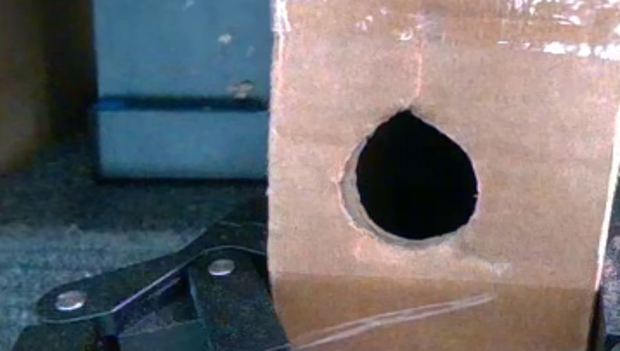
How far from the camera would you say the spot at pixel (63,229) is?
Estimated at 362 mm.
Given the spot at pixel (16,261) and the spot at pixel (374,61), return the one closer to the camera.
the spot at pixel (374,61)
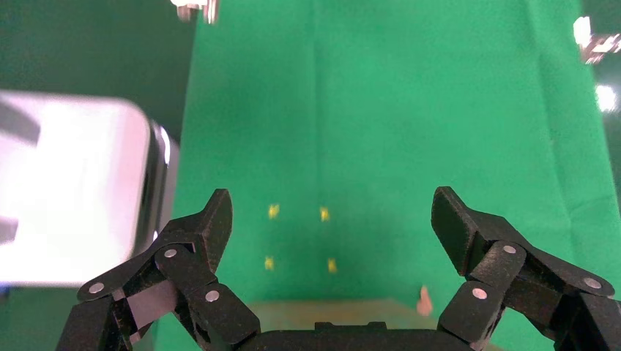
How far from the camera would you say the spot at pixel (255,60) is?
Estimated at 456 mm.
